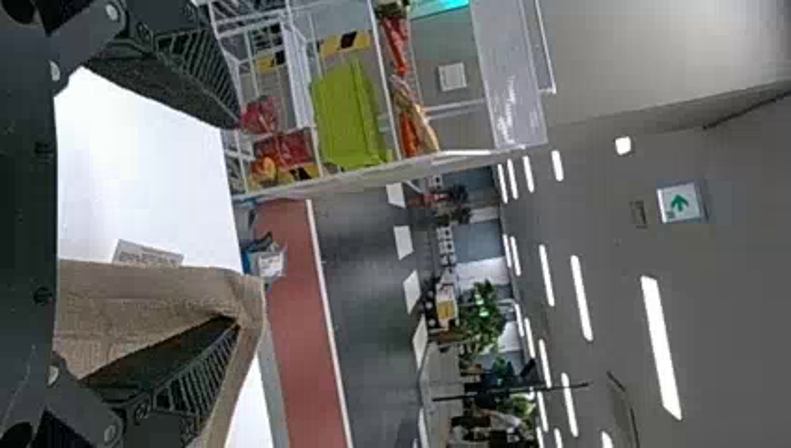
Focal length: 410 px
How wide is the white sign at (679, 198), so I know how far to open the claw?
I'd say 0.24 metres.

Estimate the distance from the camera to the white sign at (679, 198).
The white sign at (679, 198) sits about 2.66 metres away.

